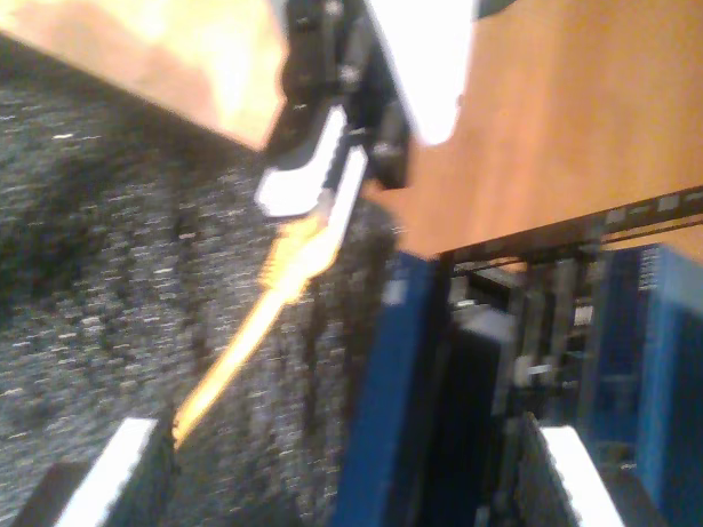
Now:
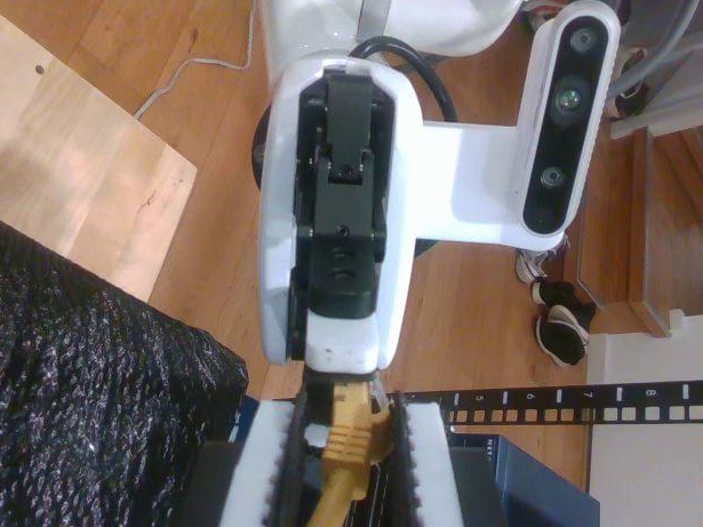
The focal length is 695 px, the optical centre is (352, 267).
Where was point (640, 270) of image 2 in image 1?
out of view
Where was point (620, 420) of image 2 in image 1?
out of view
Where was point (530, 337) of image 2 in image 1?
out of view
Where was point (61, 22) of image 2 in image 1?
out of view
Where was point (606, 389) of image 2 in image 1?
out of view
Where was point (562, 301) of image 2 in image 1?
out of view
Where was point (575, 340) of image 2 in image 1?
out of view
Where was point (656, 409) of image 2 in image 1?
out of view
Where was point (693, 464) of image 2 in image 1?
out of view
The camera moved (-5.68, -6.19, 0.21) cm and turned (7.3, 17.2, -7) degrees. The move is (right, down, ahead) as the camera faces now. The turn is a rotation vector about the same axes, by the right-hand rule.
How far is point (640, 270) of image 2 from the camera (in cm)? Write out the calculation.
Same point in image 1: out of view, so can't triangulate
Depth by eye ≈ 332.7 cm
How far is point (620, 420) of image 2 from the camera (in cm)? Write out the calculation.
Same point in image 1: out of view, so can't triangulate
Depth by eye ≈ 49.1 cm
